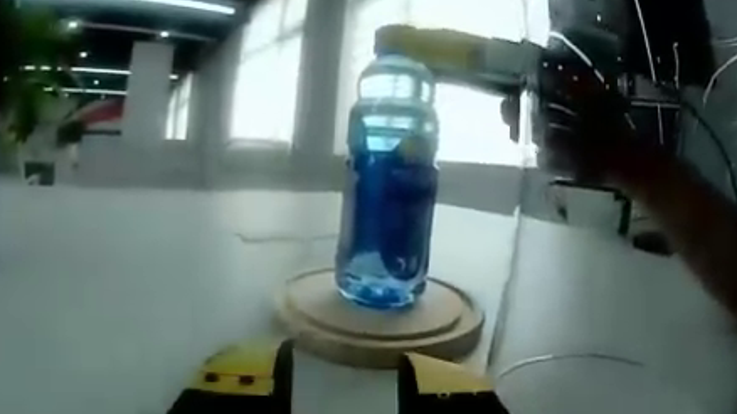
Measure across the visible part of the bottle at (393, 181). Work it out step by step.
True size: about 6.5 cm
Edges: (346, 177), (437, 186)
Size in pixels = sqrt((437 - 346)^2 + (186 - 177)^2) = 91 px
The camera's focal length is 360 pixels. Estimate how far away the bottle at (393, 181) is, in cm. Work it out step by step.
Distance = focal length * true size / size in pixels = 360 * 6.5 / 91 = 25.7 cm
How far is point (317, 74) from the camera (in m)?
2.687
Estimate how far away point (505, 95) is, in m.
0.244
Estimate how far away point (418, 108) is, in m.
0.236
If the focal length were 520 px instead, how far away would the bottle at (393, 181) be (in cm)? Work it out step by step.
Distance = focal length * true size / size in pixels = 520 * 6.5 / 91 = 37.1 cm
